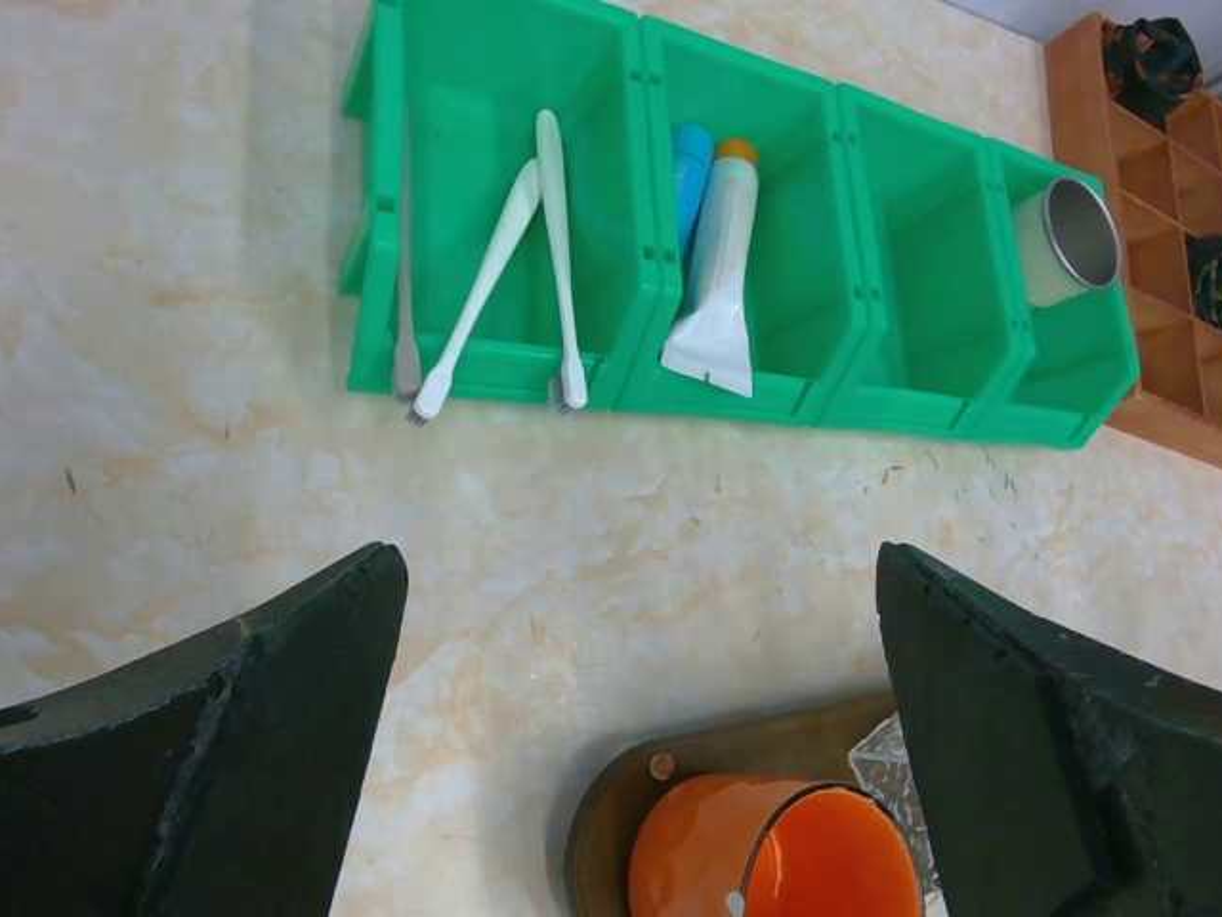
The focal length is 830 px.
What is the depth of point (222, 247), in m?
0.35
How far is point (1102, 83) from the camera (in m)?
0.66
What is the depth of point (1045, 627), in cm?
10.2
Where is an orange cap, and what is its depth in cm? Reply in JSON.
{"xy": [732, 148], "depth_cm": 46.0}
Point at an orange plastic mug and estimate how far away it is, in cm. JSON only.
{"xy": [726, 851], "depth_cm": 28.8}
